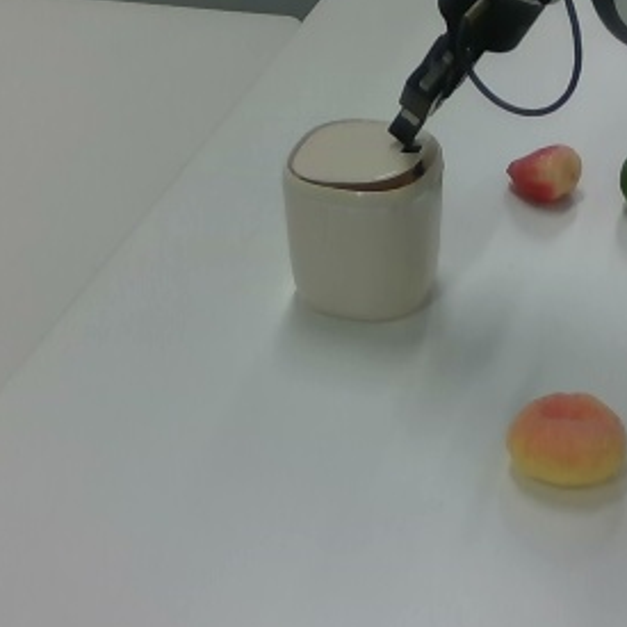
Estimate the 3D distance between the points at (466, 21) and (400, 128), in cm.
13.3
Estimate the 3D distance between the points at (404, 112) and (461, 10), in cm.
12.1
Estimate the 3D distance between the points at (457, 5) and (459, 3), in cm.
0.3
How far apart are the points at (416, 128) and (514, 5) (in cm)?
15.7
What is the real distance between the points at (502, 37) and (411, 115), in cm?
12.0
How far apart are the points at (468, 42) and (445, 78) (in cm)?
4.2
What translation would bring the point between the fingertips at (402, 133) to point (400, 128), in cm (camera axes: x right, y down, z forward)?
-0.3, -0.1, -1.7
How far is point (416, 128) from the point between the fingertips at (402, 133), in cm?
2.0
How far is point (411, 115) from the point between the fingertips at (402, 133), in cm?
3.1
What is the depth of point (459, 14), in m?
1.062
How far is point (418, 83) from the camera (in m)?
1.082
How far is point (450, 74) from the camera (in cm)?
109.5
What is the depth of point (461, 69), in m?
1.105
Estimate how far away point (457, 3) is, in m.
1.062
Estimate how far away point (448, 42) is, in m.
1.077
